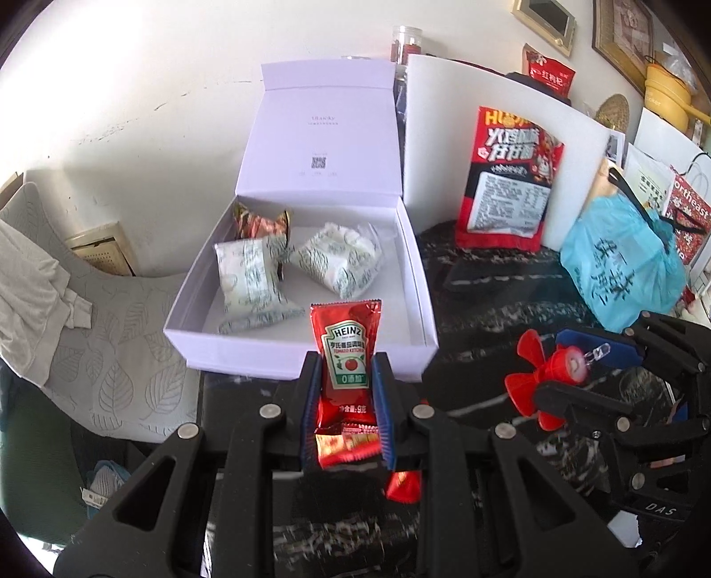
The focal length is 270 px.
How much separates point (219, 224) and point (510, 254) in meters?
0.408

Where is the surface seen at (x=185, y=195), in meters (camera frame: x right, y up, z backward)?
(-0.406, 0.225, -0.573)

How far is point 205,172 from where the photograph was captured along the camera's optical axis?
0.544 m

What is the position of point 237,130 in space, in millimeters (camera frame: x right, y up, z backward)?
(-238, 337, -492)

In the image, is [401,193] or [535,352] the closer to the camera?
[535,352]

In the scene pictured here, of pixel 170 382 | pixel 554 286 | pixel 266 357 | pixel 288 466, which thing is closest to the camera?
pixel 288 466

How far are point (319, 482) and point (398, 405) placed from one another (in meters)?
0.147

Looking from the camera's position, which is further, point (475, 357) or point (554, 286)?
point (554, 286)

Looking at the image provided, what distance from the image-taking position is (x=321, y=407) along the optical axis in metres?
0.112

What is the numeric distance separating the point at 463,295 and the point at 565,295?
184 mm

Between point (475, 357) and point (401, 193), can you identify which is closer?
point (475, 357)

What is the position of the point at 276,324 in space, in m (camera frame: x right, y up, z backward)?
(-0.070, -0.039, -0.261)

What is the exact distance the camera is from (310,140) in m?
0.349

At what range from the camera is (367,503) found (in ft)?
0.516

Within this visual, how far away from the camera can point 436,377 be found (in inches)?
9.19

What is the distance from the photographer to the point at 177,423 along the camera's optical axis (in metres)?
0.425

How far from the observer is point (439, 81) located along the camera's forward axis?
229mm

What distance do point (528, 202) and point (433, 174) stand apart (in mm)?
156

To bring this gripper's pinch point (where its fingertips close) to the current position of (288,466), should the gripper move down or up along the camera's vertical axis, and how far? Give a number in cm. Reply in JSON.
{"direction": "down", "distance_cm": 1.8}

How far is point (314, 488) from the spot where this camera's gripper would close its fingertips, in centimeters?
12.8

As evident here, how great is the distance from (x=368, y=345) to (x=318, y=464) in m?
0.127

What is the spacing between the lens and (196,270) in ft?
0.795

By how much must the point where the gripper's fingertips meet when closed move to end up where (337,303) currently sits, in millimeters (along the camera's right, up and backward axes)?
(-4, 25, -8)

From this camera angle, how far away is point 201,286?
0.820 ft

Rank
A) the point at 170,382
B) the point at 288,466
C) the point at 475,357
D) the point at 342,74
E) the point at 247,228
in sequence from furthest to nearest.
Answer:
the point at 170,382 > the point at 342,74 > the point at 247,228 > the point at 475,357 > the point at 288,466

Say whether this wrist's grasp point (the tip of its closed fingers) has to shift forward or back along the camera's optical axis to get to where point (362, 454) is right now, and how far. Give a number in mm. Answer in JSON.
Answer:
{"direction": "forward", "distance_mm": 38}

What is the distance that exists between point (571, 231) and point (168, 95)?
82.2cm
